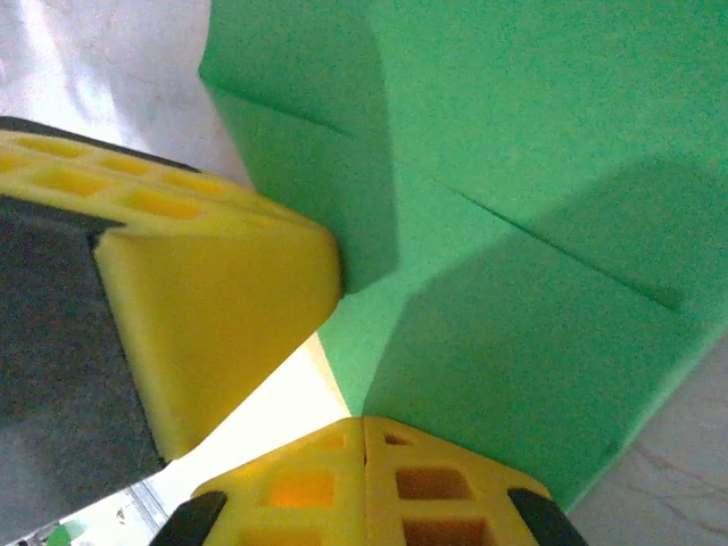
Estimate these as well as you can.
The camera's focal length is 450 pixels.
The segment joining the creased paper seen at x=523, y=171 and the surface at x=410, y=261 has a length of 23 millimetres.
Between the creased paper seen at x=523, y=171 and the surface at x=96, y=98, the lens is nearest to the creased paper seen at x=523, y=171.
The nearer to the camera, of the surface at x=410, y=261 and the surface at x=322, y=348, is the surface at x=410, y=261.
